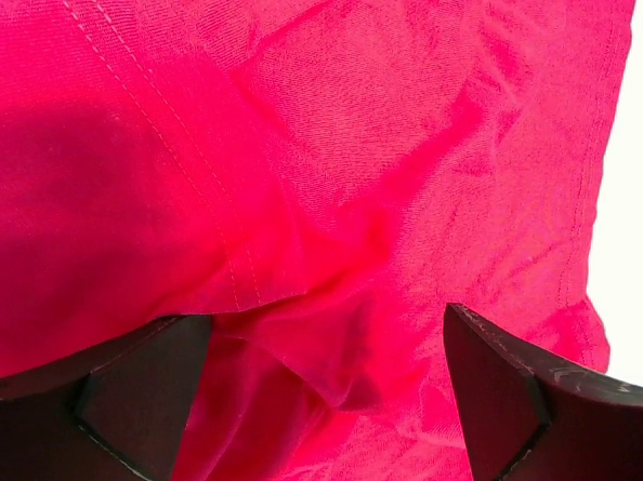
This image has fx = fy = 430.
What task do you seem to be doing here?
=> Handling or folding a garment
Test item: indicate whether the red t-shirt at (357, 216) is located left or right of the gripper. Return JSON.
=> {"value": "right"}
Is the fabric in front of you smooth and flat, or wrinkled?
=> The fabric is wrinkled, with several creases and folds.
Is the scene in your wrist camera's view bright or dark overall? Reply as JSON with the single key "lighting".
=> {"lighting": "bright"}
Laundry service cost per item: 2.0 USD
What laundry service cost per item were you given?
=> The laundry service cost is 2.0 USD per item.
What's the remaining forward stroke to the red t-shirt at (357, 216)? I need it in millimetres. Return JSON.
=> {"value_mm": 38}
